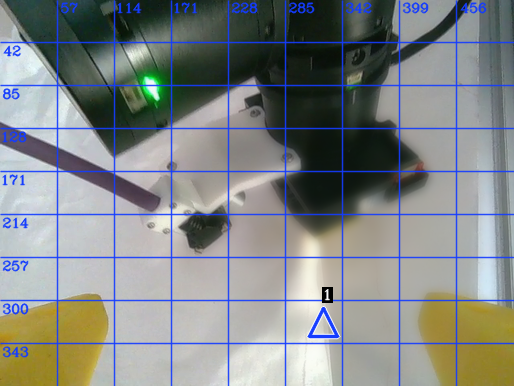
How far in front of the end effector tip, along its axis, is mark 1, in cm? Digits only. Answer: 10.4
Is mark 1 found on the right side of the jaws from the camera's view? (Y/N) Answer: Y.
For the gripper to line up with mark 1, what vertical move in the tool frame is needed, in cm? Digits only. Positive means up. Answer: -12.1
